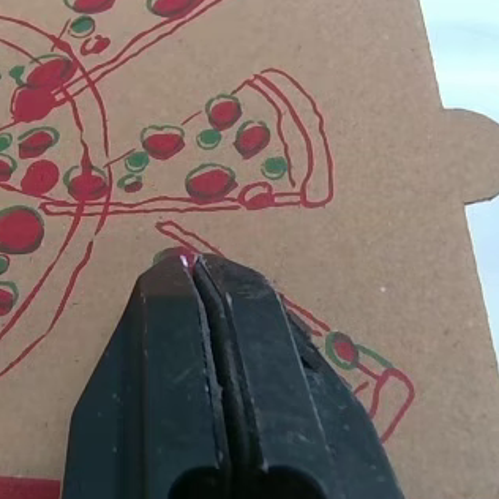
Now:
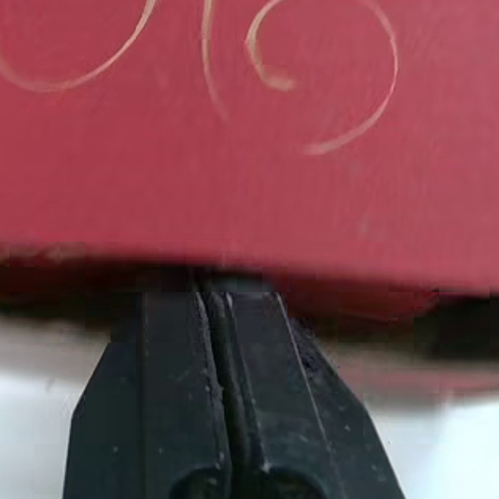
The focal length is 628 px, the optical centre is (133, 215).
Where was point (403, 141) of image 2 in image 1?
out of view
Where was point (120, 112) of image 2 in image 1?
out of view
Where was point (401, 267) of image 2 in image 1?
out of view
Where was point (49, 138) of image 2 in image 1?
out of view
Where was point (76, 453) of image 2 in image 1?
on the gripper
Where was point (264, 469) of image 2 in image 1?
on the gripper
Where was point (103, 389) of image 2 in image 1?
on the gripper
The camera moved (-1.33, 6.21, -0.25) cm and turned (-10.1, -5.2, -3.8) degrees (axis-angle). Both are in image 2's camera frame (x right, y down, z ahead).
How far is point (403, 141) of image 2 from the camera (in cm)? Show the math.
Same point in image 1: out of view, so can't triangulate
Estimated depth ≈ 8.6 cm
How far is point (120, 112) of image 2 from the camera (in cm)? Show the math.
Same point in image 1: out of view, so can't triangulate
Estimated depth ≈ 9.4 cm
